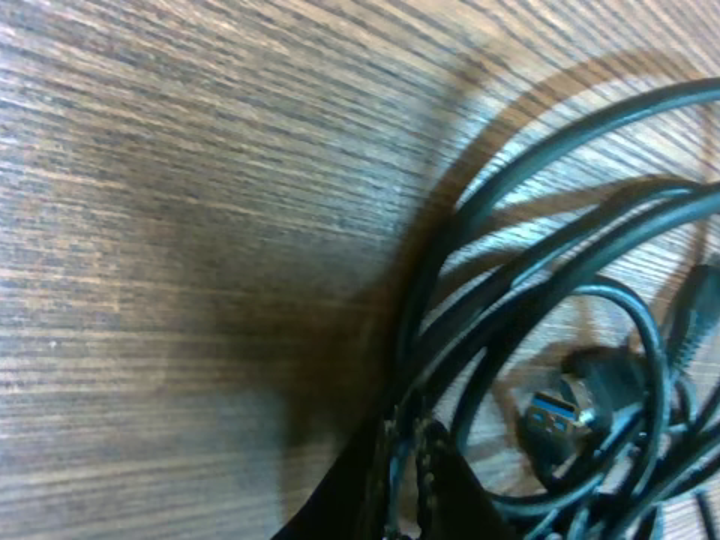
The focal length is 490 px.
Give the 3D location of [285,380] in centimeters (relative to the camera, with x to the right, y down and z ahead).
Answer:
(-1.5, 2.2, 10.0)

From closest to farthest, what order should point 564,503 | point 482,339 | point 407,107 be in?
point 407,107 → point 482,339 → point 564,503

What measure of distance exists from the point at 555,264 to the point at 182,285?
3.47 inches

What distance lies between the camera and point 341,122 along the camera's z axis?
0.284 feet

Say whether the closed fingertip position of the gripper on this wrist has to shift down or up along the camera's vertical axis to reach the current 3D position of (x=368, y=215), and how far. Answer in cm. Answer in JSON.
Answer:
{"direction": "up", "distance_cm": 4.5}

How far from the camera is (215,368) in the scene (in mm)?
92

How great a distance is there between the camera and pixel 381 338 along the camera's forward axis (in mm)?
109

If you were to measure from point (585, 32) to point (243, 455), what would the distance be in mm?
118

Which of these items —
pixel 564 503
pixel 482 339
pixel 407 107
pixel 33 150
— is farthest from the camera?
pixel 564 503

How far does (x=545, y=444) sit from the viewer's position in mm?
145

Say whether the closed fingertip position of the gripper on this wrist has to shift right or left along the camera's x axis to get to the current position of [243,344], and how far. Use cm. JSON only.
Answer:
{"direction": "left", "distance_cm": 3.0}

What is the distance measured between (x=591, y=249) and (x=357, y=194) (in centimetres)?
6.2

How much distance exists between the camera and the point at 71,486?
3.46 inches

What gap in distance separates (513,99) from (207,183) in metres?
0.066

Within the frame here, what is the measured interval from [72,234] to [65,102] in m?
0.018

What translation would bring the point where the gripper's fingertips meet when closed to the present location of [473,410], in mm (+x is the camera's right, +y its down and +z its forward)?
(20, 1, 24)

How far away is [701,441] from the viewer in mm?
187

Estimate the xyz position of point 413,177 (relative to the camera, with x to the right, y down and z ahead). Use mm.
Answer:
(11, -19, 98)

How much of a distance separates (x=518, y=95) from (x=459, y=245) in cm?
3.5

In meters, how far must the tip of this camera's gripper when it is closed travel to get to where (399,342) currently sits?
0.023

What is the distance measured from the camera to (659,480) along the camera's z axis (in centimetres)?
17.5

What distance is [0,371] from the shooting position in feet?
0.251

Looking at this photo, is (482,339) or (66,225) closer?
(66,225)

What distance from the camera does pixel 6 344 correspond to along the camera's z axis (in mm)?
76

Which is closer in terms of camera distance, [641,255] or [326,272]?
[326,272]

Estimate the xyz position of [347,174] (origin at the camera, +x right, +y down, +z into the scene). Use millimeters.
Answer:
(-2, -18, 91)

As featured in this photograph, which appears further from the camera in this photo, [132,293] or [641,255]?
[641,255]
